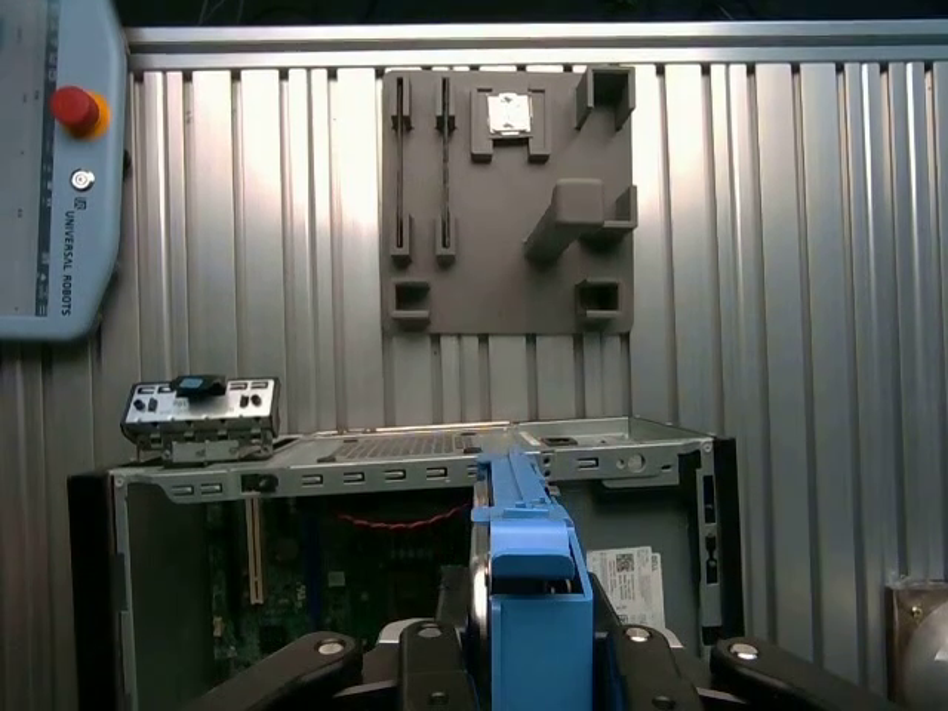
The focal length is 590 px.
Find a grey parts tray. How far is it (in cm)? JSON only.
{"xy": [508, 225], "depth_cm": 48.3}
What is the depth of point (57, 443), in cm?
47.5
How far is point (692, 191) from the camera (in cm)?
49.9
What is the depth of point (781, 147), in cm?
50.3
